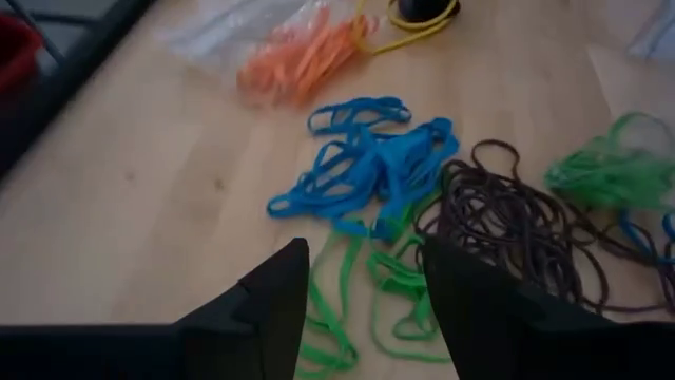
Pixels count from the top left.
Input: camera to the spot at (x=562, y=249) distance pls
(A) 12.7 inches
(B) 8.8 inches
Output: (B) 8.8 inches
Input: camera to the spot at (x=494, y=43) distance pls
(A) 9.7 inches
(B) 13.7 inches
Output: (B) 13.7 inches
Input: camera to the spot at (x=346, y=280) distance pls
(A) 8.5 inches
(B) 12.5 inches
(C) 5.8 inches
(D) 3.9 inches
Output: (A) 8.5 inches
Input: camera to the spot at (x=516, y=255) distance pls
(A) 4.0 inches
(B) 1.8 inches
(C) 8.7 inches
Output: (C) 8.7 inches
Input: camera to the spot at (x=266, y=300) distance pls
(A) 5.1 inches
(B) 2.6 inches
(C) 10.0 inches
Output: (B) 2.6 inches
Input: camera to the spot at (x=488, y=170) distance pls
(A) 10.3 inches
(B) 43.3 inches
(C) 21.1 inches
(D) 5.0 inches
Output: (A) 10.3 inches
